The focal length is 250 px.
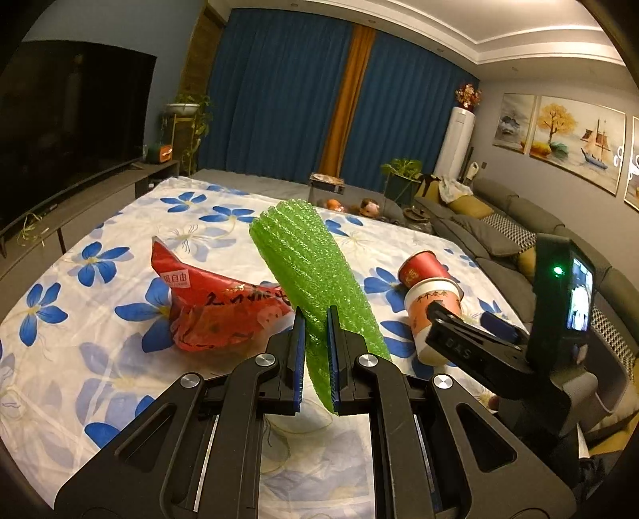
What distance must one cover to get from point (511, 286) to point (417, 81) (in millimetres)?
2836

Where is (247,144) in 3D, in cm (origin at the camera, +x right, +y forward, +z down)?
(-89.1, 285.3, -142.4)

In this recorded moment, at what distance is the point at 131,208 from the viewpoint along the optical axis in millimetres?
358

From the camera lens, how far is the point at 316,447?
134mm

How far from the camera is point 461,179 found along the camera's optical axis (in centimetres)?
284.8

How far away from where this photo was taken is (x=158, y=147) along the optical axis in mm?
1441

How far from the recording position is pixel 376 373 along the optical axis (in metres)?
0.068

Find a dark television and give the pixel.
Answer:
(67, 127)

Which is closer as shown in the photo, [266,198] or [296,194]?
[266,198]

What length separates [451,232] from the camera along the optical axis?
67.02 inches

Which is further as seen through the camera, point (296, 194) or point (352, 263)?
point (296, 194)

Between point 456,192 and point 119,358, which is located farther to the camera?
point 456,192

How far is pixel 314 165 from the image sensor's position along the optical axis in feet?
9.981

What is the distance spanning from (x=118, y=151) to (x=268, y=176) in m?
2.128

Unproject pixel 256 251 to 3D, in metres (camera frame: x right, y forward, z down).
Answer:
(-0.084, 0.339, -0.004)

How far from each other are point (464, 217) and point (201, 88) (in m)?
3.268

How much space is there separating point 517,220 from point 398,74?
2299mm

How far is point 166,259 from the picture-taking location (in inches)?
5.83
